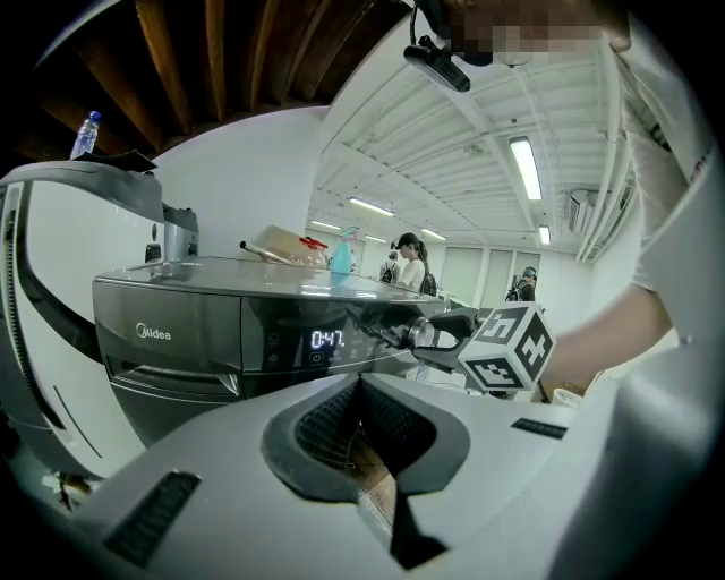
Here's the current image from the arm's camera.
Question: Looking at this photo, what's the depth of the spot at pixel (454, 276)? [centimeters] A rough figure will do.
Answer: 497

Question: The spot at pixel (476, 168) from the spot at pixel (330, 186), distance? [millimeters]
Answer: 2950

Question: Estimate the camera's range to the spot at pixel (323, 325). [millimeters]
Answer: 201

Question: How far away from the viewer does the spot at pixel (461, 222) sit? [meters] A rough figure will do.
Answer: 3.89

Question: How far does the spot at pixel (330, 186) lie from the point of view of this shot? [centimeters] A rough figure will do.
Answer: 356

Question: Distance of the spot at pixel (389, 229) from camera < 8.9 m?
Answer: Yes

